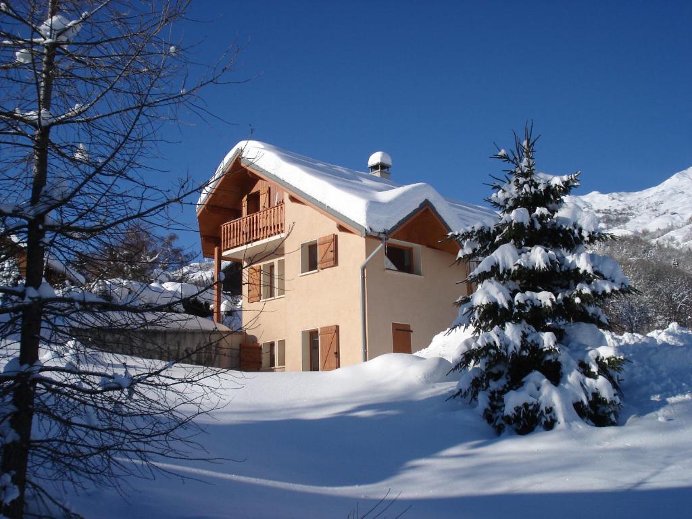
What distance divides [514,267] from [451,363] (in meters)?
3.38

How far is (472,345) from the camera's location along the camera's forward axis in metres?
9.06

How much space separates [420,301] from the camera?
17.9m

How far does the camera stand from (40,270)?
4.03 m

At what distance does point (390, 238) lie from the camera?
17812 millimetres

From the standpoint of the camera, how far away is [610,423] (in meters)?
8.39

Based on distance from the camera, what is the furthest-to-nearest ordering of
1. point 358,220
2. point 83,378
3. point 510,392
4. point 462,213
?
point 462,213
point 358,220
point 510,392
point 83,378

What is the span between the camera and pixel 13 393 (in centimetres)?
380

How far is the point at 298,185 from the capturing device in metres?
17.5

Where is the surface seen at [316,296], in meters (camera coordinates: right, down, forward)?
(-0.82, 1.03, 17.80)

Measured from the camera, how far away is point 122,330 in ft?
13.0

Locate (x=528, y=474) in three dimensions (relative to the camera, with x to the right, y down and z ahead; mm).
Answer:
(1977, 2337, 6910)

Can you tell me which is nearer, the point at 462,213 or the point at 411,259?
the point at 411,259

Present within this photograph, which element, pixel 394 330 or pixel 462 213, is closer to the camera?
pixel 394 330

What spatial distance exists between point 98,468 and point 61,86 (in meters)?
2.60

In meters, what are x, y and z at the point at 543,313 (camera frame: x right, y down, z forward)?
(2.77, 0.76, 8.92)

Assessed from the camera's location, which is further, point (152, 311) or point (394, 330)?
point (394, 330)

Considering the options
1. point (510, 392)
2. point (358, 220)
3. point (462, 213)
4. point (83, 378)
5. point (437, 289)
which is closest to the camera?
point (83, 378)

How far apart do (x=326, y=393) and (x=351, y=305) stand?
646 centimetres

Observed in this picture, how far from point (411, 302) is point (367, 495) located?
1132cm

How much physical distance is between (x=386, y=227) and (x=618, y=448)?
9.08 m

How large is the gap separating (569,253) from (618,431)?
2.73 meters

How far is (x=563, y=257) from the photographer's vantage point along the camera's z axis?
921 cm
